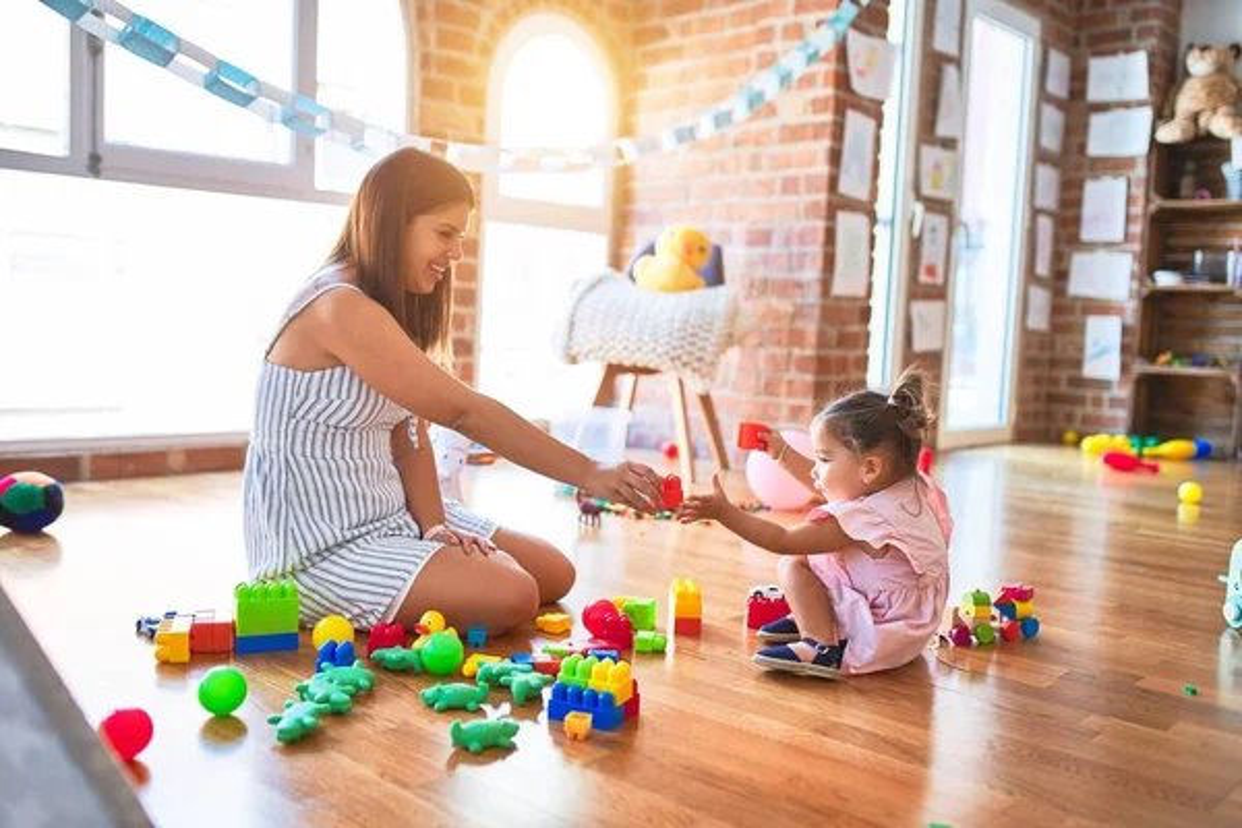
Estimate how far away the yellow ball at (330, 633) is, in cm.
174.5
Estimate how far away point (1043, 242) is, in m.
5.684
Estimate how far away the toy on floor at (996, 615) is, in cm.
200.6
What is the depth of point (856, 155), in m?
4.035
